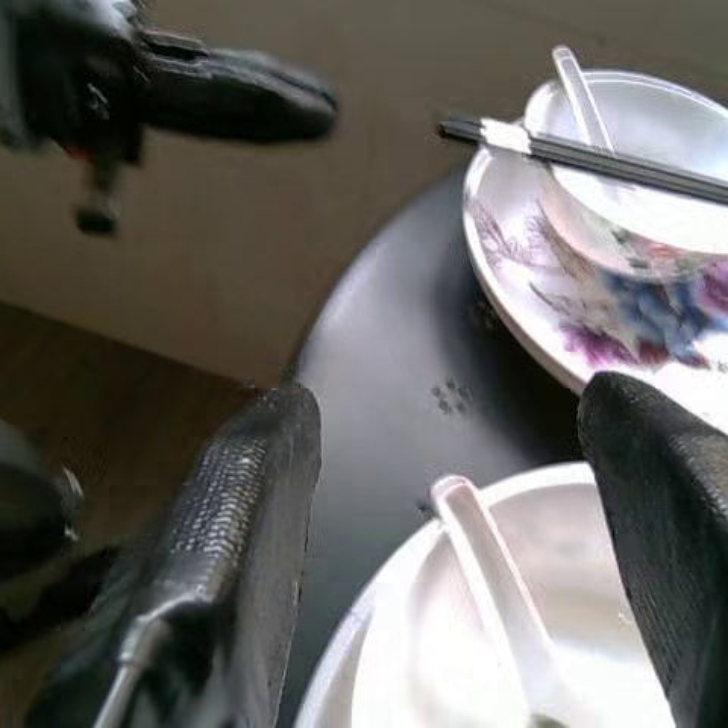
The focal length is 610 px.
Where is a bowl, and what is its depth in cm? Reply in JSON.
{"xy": [634, 231], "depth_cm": 25.8}
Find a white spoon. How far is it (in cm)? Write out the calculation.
Pixel: (519, 637)
Edges: (481, 620), (529, 595)
Apparent size = sqrt((529 - 481)**2 + (620 - 595)**2) = 54 px
Actual size ~ 1.6 cm
Distance from the camera = focal length * actual size / apparent size = 610 * 1.6 / 54 = 18.1 cm
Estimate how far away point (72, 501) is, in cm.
55.4
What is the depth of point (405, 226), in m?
0.312
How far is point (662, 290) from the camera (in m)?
0.303
